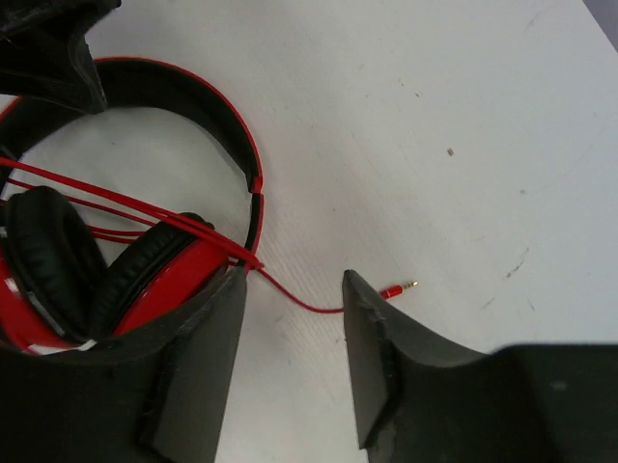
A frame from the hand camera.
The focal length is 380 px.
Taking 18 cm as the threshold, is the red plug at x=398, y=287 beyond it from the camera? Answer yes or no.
Yes

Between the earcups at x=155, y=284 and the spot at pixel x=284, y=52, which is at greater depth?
spot at pixel x=284, y=52

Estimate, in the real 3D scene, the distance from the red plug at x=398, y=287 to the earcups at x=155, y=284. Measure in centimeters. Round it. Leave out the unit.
18

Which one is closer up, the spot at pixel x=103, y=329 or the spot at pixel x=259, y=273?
spot at pixel x=103, y=329

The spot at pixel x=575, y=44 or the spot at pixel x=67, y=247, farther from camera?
spot at pixel x=575, y=44

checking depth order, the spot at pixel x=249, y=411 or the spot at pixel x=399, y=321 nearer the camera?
spot at pixel x=399, y=321

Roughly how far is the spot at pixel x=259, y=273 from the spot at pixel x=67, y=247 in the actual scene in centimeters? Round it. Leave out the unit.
12

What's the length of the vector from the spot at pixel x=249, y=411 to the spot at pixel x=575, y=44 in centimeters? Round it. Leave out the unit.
43

